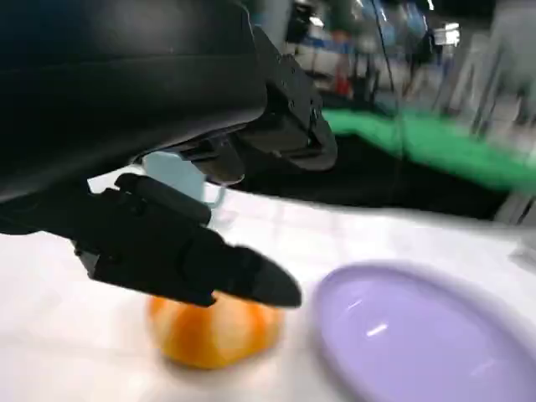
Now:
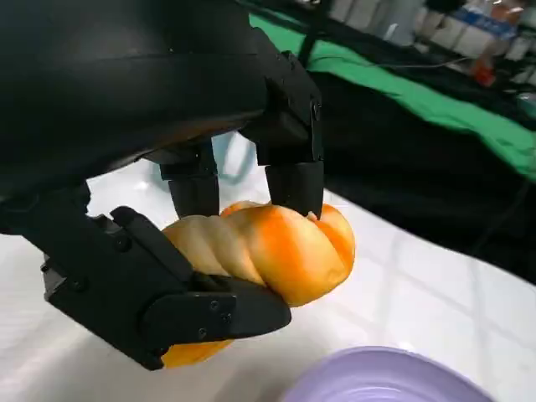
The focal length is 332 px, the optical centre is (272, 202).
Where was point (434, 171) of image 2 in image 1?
[336, 168]
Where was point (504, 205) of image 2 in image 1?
[390, 178]
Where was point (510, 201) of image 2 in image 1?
[392, 174]
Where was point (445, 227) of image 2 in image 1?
[358, 206]
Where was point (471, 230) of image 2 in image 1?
[375, 203]
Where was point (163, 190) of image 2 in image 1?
hidden
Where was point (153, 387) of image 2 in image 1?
hidden
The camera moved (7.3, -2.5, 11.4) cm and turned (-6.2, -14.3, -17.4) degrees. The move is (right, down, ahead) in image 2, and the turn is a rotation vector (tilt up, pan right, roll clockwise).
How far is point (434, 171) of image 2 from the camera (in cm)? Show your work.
In image 1: (336, 168)
Lens distortion: small
Corrected for the turn = (336, 168) rotated by (6.2, 14.3, 17.4) degrees = (443, 163)
Parallax in x = 443 − 434 = 9 px, too small to triangulate
Depth by eye ≈ 57.6 cm
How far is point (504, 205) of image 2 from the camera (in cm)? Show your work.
In image 1: (390, 178)
Lens distortion: small
Corrected for the turn = (390, 178) rotated by (6.2, 14.3, 17.4) degrees = (503, 192)
Parallax in y = 192 − 205 = -13 px
Pixels from centre = 192 − 202 = -10 px
Depth = (focal length × move down − pixels from centre × move ahead) ÷ parallax = (332 × (-2.5) − (-10) × 11.4) ÷ (-13) = (-830 − (-114)) ÷ (-13) = -716 ÷ (-13) = 55.1 cm
